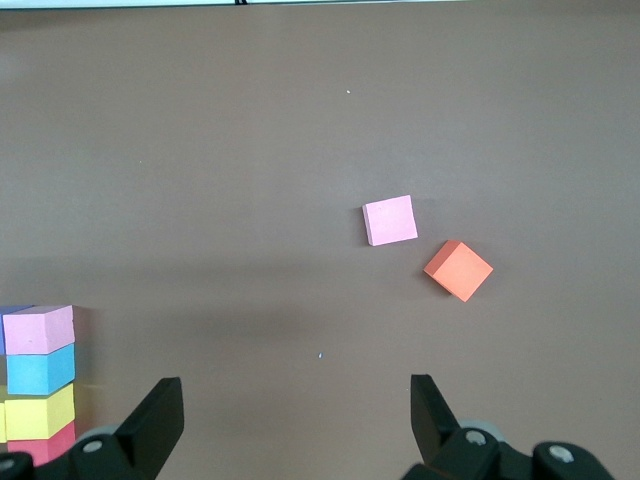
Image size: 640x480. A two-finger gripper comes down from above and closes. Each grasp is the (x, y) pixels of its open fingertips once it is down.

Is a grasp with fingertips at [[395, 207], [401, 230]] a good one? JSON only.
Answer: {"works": false, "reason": "too_narrow"}

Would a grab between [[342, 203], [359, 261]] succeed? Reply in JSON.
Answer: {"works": false, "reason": "misses"}

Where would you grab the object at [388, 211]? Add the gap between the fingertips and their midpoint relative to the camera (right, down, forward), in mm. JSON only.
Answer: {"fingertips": [[360, 226], [416, 215]], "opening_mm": 83, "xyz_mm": [96, -30, 567]}

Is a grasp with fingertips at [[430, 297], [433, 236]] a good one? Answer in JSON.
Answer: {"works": false, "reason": "slips"}

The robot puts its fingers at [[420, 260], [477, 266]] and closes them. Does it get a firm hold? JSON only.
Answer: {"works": false, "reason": "finger_hits_object"}

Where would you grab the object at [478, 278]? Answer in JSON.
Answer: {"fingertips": [[453, 299], [458, 238]]}

